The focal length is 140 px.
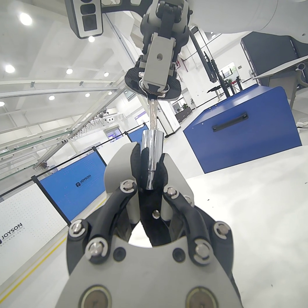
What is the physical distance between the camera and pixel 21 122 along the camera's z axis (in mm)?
4368

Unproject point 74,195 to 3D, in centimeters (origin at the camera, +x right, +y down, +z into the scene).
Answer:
(-180.3, 95.9, 307.0)

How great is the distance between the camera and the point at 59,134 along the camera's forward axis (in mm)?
5576

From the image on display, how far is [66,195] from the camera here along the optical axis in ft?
9.852

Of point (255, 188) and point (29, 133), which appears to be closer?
point (255, 188)

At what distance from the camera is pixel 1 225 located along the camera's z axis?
2226 mm

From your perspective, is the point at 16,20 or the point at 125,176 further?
the point at 16,20

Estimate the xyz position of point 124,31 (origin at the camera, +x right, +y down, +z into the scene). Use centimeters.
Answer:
(-88.0, -373.1, 411.5)

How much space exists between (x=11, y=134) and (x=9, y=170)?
1190mm

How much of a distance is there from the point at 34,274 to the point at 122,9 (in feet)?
10.805

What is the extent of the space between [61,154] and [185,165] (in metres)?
5.456

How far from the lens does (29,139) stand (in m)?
4.671

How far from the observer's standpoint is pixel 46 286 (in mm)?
1470

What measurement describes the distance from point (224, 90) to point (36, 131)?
20.341 ft

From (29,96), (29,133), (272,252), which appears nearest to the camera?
(272,252)

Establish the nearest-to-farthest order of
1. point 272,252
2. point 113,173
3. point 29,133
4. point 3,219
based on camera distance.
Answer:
point 113,173 < point 272,252 < point 3,219 < point 29,133

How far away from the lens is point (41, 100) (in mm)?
4385

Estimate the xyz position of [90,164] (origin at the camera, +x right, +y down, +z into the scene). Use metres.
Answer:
(-1.544, 0.245, 3.339)

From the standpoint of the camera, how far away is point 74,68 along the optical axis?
437.3cm

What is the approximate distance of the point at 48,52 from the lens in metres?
3.367

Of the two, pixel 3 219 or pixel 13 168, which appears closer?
pixel 3 219

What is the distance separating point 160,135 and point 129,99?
7541 millimetres

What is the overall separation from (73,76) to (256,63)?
5.324m
